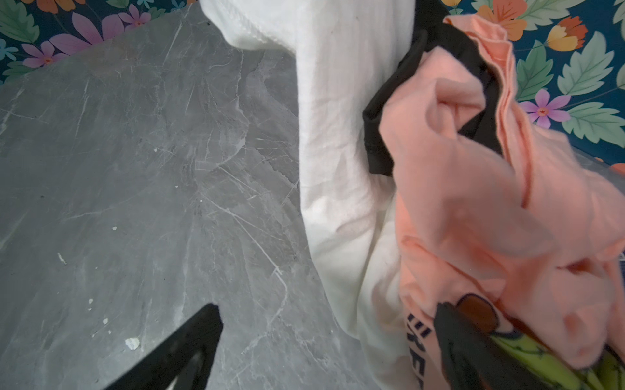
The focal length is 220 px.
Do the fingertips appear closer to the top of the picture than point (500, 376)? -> Yes.
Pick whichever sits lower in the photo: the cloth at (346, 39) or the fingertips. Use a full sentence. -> The fingertips are lower in the photo.
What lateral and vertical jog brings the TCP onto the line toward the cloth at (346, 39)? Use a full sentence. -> The gripper is lined up with the cloth at (346, 39) once it moves 10 millimetres right and 99 millimetres up.
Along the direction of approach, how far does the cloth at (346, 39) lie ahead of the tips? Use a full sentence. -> Along where the gripper points, the separation between its tips and the cloth at (346, 39) is 58 millimetres.
